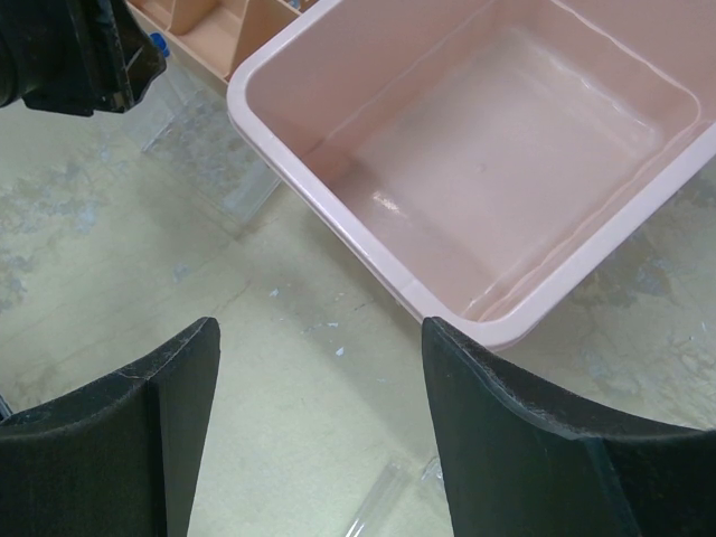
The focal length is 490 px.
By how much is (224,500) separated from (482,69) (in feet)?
1.343

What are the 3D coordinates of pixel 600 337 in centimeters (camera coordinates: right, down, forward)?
(17.5, 5.0, 36.3)

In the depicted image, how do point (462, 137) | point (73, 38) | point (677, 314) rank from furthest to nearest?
point (462, 137) → point (677, 314) → point (73, 38)

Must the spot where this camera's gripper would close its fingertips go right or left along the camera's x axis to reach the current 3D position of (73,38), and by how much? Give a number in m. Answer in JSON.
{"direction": "left", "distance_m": 0.141}

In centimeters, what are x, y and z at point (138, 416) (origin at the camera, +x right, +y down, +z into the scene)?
(-3.8, 2.6, 8.1)

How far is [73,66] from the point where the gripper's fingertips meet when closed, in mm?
226

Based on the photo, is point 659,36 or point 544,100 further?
point 544,100

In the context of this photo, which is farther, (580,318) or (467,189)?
(467,189)

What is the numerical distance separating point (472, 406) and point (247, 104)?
22.7 cm

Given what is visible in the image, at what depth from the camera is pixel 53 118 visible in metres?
0.455

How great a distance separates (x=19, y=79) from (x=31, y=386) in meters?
0.265

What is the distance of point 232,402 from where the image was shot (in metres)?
0.368

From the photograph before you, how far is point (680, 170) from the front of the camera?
0.761ft

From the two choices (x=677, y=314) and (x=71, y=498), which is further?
(x=677, y=314)

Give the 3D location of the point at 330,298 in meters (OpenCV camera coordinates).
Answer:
(-0.023, 0.024, 0.385)

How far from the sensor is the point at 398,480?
0.344 m

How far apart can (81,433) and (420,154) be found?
1.245ft

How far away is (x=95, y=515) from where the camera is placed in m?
0.067

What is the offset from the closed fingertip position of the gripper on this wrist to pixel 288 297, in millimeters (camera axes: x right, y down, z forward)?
(-45, 5, 239)

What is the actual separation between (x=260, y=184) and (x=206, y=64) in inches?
4.38

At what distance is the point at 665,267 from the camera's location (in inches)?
14.74

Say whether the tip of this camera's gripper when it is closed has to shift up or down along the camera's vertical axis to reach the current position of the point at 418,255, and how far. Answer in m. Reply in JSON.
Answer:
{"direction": "up", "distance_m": 0.028}

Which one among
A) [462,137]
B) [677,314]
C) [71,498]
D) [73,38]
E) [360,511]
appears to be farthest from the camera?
[462,137]

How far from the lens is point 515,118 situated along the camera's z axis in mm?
415

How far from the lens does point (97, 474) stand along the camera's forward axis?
6.6cm

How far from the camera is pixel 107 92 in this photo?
0.279 meters

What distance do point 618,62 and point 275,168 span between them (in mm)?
299
